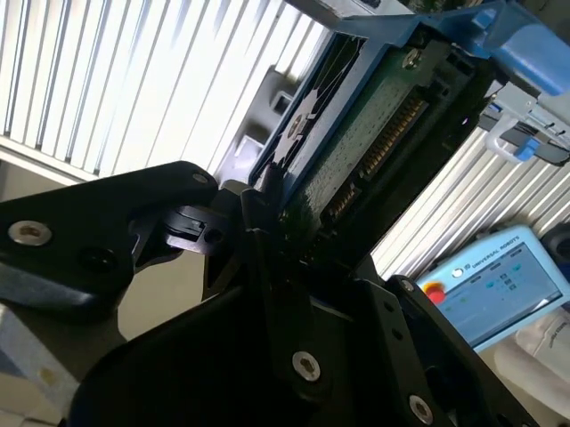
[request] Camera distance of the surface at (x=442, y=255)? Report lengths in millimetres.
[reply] 576
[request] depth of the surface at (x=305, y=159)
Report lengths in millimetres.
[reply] 131
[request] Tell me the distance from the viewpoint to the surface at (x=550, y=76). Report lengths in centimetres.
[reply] 8
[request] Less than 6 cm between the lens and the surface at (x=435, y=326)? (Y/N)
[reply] N
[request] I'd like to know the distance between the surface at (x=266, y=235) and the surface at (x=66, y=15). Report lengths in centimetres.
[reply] 46
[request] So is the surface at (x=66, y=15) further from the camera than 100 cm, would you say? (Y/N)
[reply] N
